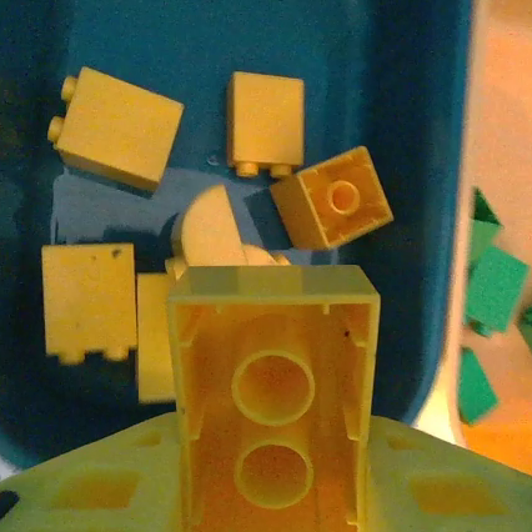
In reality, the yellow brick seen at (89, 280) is 31 millimeters wide.
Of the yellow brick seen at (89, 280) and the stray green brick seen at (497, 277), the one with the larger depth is the stray green brick.
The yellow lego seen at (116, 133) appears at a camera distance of 177 millimeters.
